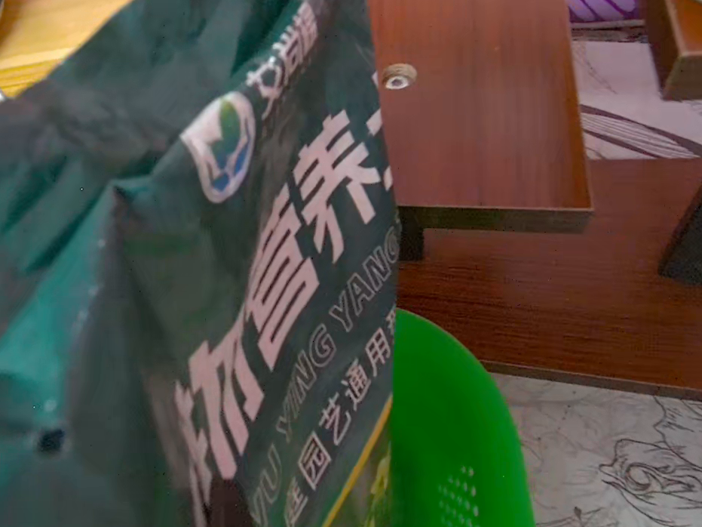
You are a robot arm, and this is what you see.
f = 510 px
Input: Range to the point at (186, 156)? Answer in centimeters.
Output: 8.8 centimeters
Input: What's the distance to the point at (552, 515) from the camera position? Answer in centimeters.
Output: 32.6 centimeters
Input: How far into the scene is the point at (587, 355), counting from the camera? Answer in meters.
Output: 0.350 meters
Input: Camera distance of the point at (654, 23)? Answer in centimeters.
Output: 17.7 centimeters
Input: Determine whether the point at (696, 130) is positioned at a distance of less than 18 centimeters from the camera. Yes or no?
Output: no
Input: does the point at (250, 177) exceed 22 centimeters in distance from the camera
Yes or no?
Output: no
